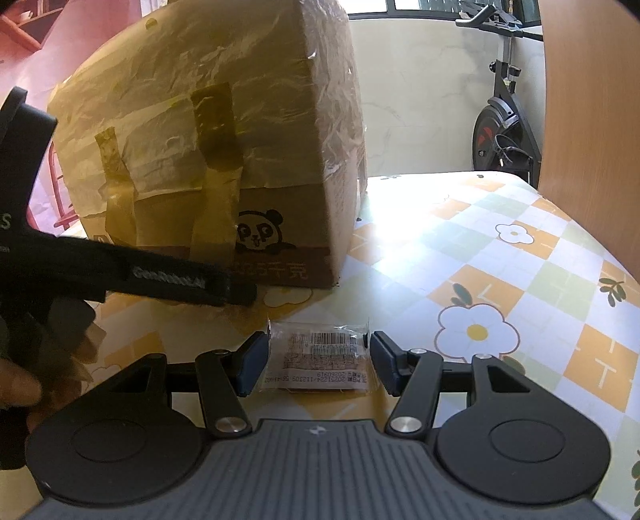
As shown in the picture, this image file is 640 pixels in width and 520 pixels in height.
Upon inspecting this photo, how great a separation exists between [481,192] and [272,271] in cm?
26.9

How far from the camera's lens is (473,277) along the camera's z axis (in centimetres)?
19.5

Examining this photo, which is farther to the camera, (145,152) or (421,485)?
(145,152)

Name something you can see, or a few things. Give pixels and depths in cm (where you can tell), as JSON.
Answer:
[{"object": "small clear snack packet", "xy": [320, 354]}, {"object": "box", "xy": [280, 139], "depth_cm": 15.2}, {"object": "wooden panel", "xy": [592, 119]}, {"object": "flowered table", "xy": [480, 259], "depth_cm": 21.0}, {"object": "exercise bike", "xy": [500, 131]}]

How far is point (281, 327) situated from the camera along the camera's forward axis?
5.51 inches

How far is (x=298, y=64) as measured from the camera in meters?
0.127

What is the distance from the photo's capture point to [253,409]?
0.130 m

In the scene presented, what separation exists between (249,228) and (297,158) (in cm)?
6.0

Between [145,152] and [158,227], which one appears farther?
[158,227]

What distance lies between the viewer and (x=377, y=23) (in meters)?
1.047

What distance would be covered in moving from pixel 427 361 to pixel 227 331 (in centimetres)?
14.1

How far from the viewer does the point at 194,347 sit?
0.179 meters

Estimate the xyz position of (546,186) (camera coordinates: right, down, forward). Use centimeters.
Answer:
(34.2, -11.7, 33.5)

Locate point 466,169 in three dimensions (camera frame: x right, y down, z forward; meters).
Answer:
(0.794, -0.504, 1.381)

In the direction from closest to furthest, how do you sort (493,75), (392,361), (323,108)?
(392,361)
(323,108)
(493,75)

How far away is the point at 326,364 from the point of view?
0.425 ft

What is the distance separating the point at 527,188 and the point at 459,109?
120.1 centimetres

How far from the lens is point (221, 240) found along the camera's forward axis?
0.554 ft
